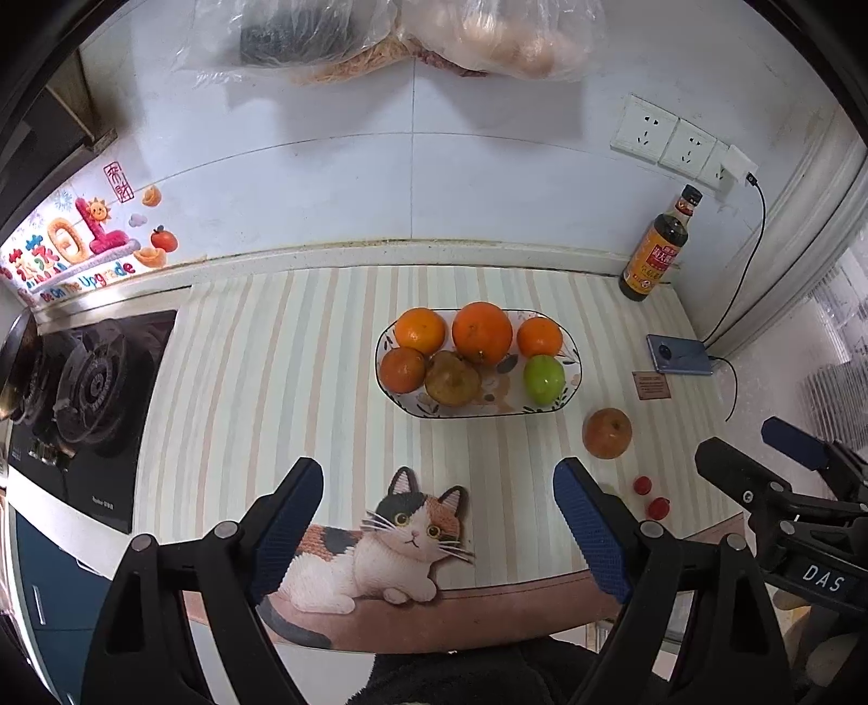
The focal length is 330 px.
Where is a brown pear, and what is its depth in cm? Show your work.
Pixel: (451, 378)
Edge pixels: (429, 366), (476, 398)
Size in pixels = √((476 - 429)² + (398 - 366)²) = 57 px
True size ≈ 6.5 cm
Distance = focal length · true size / size in pixels = 330 · 6.5 / 57 = 37.6 cm
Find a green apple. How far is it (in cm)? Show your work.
Pixel: (544, 378)
Edge pixels: (544, 354), (544, 407)
Size in pixels = 407 - 354 = 53 px
True size ≈ 6.5 cm
Distance = focal length · true size / size in pixels = 330 · 6.5 / 53 = 40.5 cm
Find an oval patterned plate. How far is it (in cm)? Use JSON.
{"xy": [570, 382], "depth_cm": 42.3}
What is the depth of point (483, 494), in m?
0.372
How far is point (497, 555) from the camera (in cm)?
33.8
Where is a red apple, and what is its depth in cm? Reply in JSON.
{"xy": [607, 434], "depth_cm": 35.9}
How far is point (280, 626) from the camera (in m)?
0.275
